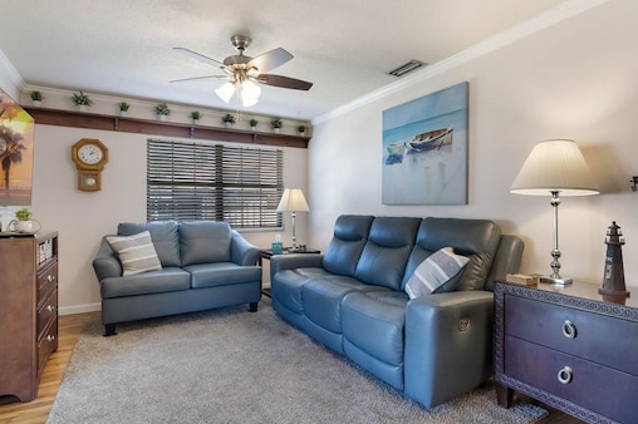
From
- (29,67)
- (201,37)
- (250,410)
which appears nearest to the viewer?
(250,410)

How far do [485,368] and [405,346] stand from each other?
1.83 ft

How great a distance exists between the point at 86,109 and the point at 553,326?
4544 mm

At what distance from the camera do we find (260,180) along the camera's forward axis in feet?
16.5

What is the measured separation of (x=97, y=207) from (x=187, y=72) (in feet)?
6.19

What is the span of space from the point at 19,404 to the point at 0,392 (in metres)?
0.13

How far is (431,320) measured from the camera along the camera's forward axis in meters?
1.98

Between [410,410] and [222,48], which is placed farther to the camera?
[222,48]

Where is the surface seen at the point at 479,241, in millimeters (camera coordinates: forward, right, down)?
(2612, 1131, 211)

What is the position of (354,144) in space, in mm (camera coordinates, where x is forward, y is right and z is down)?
(4335, 418, -794)

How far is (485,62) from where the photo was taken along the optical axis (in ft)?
9.37

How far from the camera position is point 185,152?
14.8ft

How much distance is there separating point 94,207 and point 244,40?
2.64 metres

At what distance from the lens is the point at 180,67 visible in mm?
3187

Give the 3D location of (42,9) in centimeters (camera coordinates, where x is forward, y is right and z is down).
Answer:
(226, -175, -128)

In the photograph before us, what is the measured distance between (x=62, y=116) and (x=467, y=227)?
13.5 feet

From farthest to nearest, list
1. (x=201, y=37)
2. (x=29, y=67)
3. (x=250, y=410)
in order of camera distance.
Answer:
(x=29, y=67)
(x=201, y=37)
(x=250, y=410)

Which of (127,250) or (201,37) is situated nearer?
(201,37)

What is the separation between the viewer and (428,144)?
129 inches

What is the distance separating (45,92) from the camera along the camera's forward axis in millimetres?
3743

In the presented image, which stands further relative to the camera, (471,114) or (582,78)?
(471,114)

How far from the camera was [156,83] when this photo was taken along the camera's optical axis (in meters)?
3.63

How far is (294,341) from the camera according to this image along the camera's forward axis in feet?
10.0
